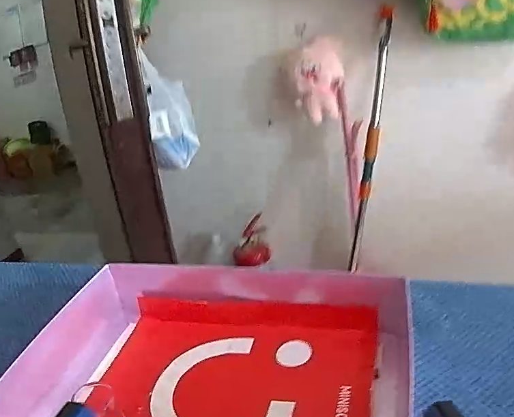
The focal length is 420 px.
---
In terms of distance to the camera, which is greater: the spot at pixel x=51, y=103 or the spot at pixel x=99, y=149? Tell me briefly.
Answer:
The spot at pixel x=51, y=103, by depth.
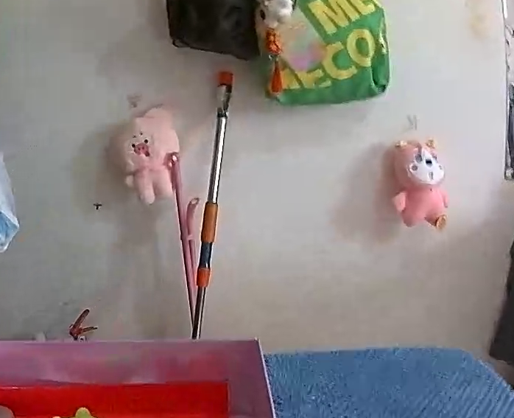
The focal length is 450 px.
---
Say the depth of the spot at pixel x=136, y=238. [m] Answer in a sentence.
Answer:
I'd estimate 1.22 metres.
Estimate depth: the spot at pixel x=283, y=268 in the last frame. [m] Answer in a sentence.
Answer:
The depth is 1.24 metres.
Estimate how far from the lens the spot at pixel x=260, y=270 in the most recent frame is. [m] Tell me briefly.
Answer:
1.24 metres.
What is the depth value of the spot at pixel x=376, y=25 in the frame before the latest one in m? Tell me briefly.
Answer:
Maybe 1.05 metres.
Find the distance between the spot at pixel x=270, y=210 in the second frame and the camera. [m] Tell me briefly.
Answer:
Estimated at 1.21 metres.
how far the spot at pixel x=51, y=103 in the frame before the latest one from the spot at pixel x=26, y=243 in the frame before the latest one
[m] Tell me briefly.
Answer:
Best guess: 1.92 metres.
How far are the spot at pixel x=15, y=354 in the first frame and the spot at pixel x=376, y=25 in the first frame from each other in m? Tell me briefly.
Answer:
1.12 metres or so.
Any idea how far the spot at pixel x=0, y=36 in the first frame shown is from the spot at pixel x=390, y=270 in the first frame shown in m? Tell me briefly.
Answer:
Roughly 4.56 metres.
